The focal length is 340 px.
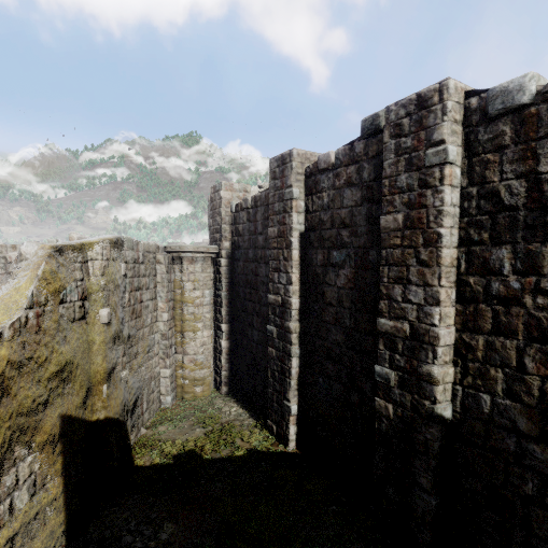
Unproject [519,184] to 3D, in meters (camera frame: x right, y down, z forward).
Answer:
(3.56, -1.28, 5.37)

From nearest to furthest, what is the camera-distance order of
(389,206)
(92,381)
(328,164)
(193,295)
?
(389,206)
(92,381)
(328,164)
(193,295)

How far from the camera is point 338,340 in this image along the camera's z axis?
853 centimetres

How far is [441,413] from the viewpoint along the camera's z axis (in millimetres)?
5932

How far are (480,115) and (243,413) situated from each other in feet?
35.1

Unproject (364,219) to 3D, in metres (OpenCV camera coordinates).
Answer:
(1.97, -1.19, 7.86)

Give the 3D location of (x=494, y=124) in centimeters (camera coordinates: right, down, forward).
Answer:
(336, -227, 568)

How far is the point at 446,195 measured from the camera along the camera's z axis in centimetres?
590

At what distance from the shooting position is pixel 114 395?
320 inches

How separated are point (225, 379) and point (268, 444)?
4.55m

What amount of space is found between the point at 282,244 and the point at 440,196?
472 cm

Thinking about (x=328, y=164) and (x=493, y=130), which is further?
(x=328, y=164)

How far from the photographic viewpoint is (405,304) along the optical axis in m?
6.47

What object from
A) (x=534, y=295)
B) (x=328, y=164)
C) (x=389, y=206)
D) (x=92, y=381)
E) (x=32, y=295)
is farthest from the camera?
(x=328, y=164)

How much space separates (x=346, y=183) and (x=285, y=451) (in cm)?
740

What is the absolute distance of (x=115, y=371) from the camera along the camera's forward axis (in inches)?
324

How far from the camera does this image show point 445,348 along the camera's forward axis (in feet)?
19.6

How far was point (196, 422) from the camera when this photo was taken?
11500 mm

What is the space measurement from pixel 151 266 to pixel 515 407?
10.5m

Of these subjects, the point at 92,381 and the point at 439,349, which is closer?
the point at 439,349

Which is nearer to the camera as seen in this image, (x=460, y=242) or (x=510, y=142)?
(x=510, y=142)

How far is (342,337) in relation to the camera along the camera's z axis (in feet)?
27.6

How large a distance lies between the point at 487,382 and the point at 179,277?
10.7 metres
